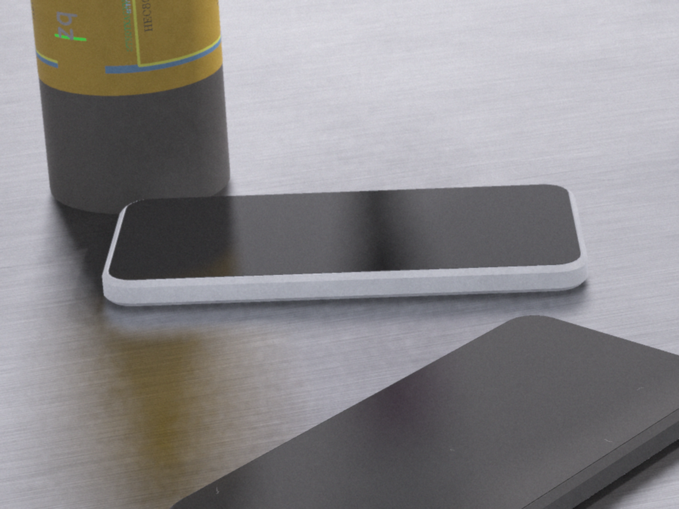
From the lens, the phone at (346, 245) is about sixty-nine centimetres away.
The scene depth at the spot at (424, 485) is fifty-five centimetres.
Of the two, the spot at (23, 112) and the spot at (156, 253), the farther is the spot at (23, 112).
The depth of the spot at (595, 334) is sixty-two centimetres.
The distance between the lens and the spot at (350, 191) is seventy-five centimetres.
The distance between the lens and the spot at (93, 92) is seventy-three centimetres.
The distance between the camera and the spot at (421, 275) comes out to sixty-seven centimetres.
